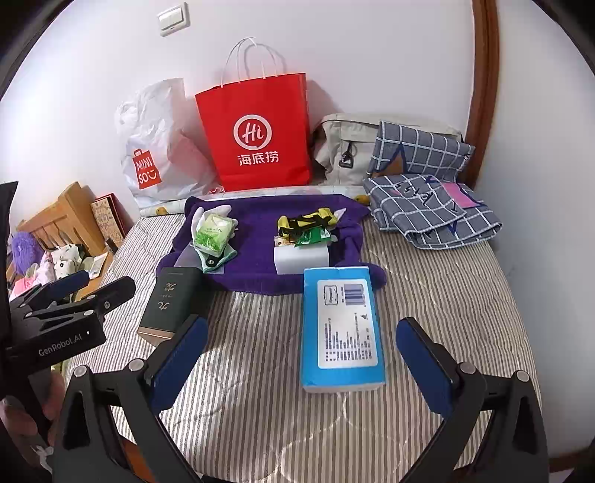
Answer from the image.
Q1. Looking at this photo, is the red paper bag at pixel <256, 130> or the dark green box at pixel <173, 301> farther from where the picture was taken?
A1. The red paper bag.

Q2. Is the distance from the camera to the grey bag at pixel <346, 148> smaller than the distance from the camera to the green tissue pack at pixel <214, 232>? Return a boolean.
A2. False

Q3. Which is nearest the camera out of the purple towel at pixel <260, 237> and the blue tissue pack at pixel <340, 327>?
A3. The blue tissue pack.

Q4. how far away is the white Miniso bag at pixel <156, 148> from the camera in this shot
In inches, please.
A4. 15.7 in.

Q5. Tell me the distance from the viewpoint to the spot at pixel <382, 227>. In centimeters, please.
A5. 39.7 cm.

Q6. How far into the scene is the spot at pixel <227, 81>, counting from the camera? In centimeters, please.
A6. 43.0 cm.

